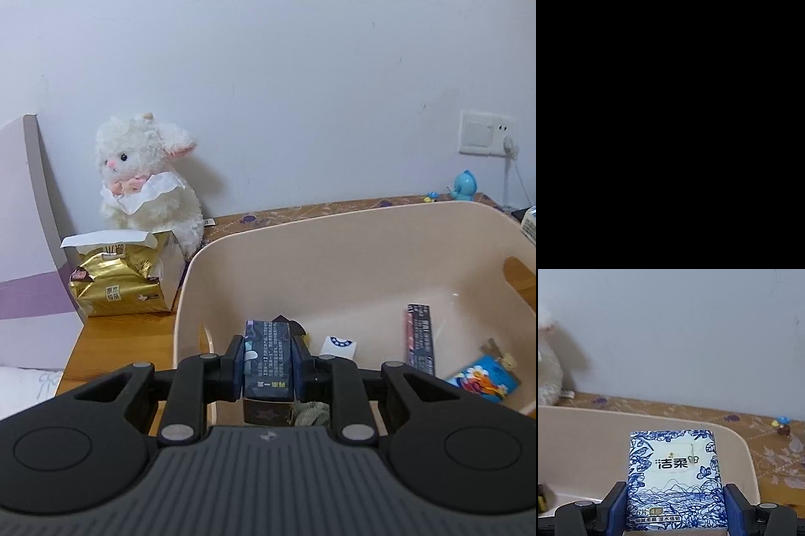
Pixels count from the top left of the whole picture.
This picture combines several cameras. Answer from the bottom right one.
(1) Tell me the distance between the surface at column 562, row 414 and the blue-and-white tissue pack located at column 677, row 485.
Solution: Roughly 23.0 centimetres.
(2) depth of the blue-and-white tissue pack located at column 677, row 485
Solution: Roughly 13.4 centimetres from the viewpoint.
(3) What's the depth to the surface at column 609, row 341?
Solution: The depth is 59.4 centimetres.
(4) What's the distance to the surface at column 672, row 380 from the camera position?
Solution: The surface at column 672, row 380 sits about 60.0 centimetres away.
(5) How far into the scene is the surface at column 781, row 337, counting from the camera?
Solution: About 52.5 centimetres from the camera.
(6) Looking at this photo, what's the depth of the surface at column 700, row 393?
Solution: Estimated at 60.0 centimetres.
